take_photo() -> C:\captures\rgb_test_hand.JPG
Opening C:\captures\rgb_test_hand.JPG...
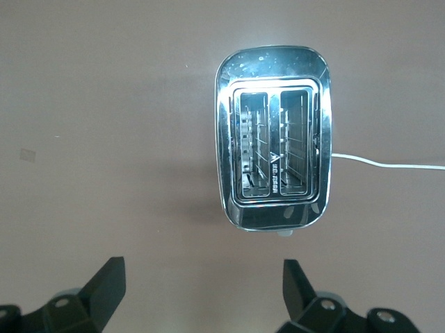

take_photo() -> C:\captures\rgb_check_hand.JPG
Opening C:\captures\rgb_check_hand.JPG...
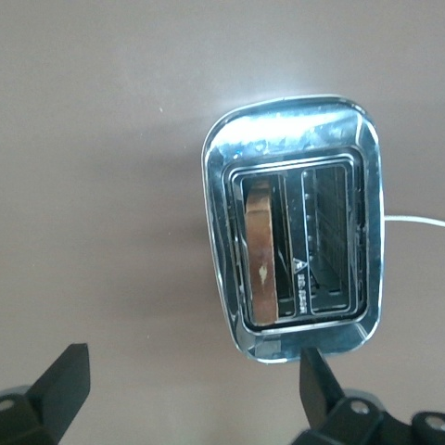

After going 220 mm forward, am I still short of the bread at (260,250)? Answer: Nope
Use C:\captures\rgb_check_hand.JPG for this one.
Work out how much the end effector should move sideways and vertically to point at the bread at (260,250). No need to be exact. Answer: Right: 41 mm / up: 27 mm
